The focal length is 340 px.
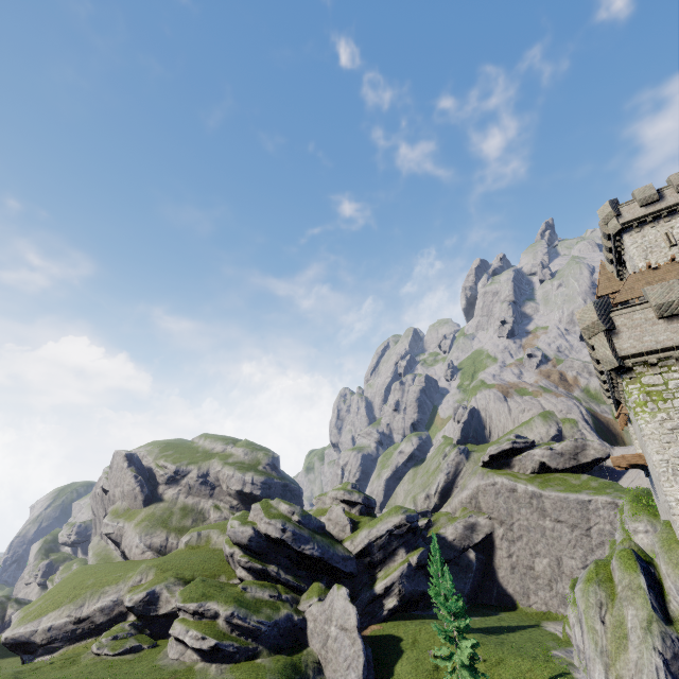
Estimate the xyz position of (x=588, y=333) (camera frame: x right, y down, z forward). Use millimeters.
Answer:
(14714, -345, 20078)

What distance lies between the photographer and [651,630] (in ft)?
46.9

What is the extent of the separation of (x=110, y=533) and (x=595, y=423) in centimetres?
10085

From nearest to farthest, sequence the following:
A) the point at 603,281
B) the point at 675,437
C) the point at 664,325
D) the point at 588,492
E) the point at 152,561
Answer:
1. the point at 675,437
2. the point at 664,325
3. the point at 603,281
4. the point at 588,492
5. the point at 152,561

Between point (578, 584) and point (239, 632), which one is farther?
point (239, 632)

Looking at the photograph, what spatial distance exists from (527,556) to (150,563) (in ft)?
180

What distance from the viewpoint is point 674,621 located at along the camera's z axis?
1515 cm

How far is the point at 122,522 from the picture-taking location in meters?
65.1

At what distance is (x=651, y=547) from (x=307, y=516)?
39.1 metres

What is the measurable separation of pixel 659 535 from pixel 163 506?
75.1m

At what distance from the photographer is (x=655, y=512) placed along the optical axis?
31.8 meters

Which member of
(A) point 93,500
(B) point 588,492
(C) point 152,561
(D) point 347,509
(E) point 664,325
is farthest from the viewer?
(A) point 93,500

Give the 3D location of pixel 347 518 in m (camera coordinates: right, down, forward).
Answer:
(1.26, 28.24, 53.62)

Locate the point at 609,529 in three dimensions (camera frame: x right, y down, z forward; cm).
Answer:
(3358, 2368, 4222)

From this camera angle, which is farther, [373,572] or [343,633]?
[373,572]

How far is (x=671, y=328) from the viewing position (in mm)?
17656

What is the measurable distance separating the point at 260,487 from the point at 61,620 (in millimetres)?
32568

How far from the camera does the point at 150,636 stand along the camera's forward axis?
42.1 metres

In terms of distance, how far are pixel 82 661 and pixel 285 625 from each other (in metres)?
21.8

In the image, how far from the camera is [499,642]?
37906 millimetres

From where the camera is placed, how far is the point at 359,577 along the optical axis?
48.6 metres

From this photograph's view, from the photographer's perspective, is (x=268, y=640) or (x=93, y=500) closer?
(x=268, y=640)

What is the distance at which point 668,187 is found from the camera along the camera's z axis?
1185 inches
